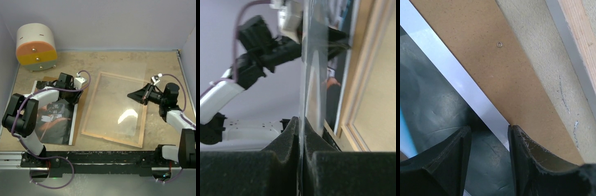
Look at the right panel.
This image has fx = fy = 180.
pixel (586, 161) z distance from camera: 6.6in
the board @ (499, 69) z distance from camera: 5.7in
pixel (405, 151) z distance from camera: 6.2in
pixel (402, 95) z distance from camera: 5.8in
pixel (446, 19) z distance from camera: 5.3in
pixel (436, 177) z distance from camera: 2.8in
